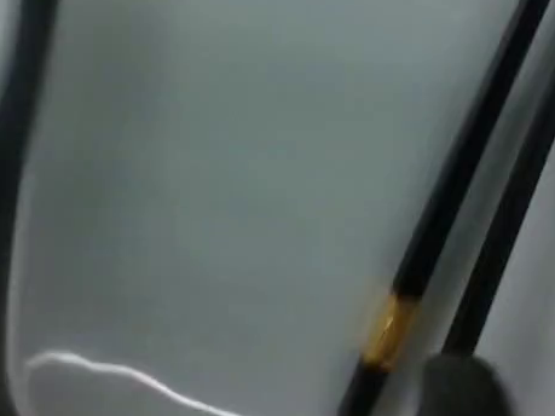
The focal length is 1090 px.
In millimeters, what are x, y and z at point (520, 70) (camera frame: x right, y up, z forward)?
(57, 32, 255)

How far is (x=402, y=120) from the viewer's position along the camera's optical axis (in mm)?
261

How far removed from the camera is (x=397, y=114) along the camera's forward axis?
261mm

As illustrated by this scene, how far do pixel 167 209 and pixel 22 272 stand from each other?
0.040 meters

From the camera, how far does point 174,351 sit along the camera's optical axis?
0.274 metres

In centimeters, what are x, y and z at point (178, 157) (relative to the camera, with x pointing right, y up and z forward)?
(-2.4, 1.2, 26.3)

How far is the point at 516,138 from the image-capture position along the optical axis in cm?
26.0

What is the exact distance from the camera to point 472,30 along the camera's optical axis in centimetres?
25.5

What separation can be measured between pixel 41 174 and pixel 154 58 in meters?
0.040

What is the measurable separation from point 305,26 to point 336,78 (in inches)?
0.57

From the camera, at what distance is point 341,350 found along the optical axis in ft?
0.898

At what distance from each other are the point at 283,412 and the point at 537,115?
0.316 ft

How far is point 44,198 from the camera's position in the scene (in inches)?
10.51

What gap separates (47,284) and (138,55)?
61 mm

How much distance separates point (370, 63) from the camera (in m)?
0.258

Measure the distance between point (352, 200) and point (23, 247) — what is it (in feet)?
0.268

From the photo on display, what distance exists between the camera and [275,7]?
0.256 m

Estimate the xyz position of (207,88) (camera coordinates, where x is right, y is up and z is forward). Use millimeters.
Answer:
(-17, 28, 260)
